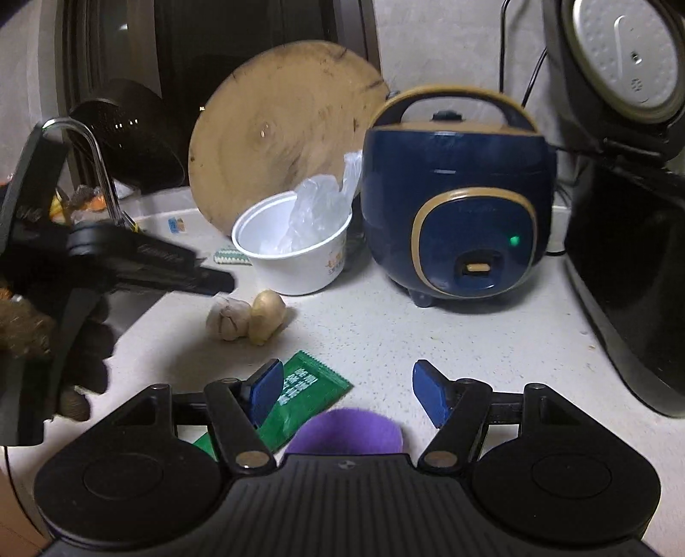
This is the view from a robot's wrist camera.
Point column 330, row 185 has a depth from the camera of 331 millimeters.
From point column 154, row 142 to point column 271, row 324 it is 518 millimeters.
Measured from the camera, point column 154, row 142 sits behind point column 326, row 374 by 277 millimeters.
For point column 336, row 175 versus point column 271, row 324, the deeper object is point column 336, row 175.
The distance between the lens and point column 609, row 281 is 221 millimeters.
